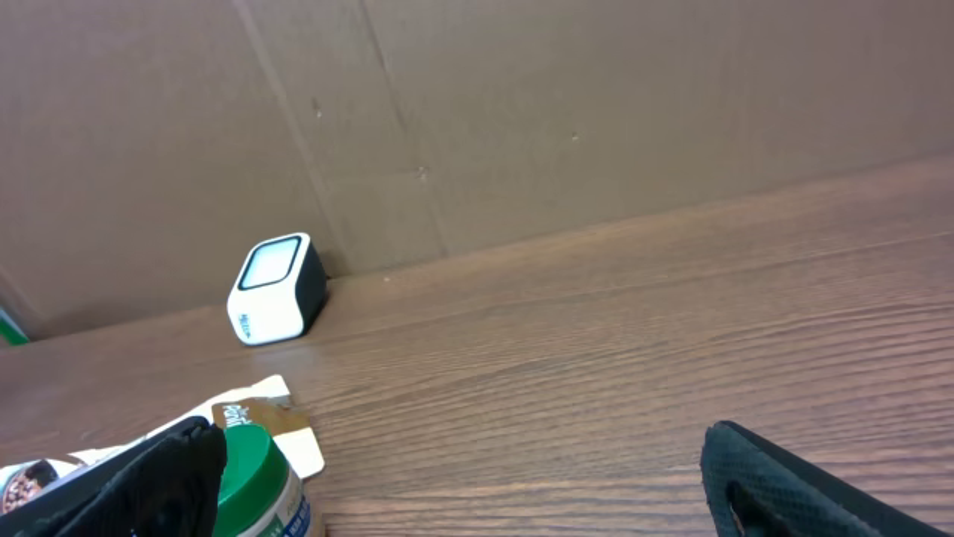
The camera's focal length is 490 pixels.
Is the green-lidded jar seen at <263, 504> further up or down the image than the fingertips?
down

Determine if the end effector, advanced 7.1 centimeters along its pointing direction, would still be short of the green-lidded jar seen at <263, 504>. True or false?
true

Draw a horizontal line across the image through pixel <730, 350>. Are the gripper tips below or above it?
below

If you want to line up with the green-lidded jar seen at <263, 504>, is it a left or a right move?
left

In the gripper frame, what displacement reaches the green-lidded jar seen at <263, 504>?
11.2 centimeters left, 14.9 centimeters down and 10.6 centimeters forward

